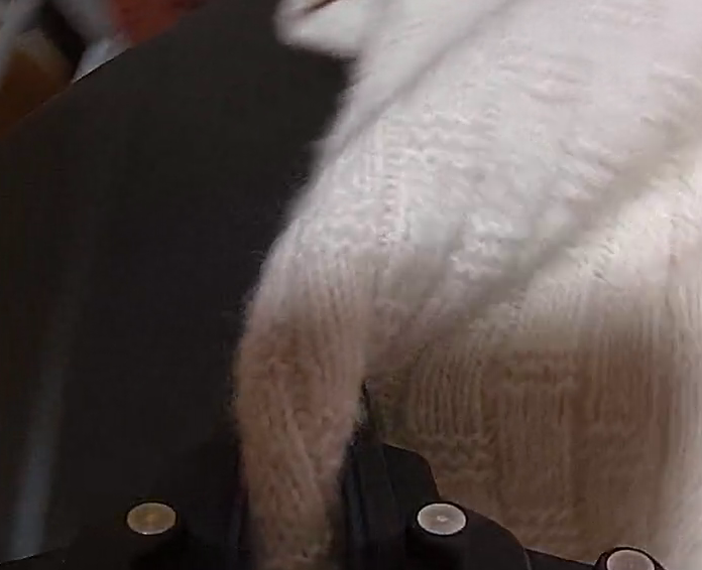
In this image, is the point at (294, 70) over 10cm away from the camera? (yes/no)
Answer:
Yes.
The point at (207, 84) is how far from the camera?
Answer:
34.4cm.
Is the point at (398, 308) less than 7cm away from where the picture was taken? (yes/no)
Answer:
No.
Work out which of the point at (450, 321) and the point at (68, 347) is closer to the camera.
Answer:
The point at (450, 321).
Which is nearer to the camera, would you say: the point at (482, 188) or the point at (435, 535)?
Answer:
The point at (435, 535).
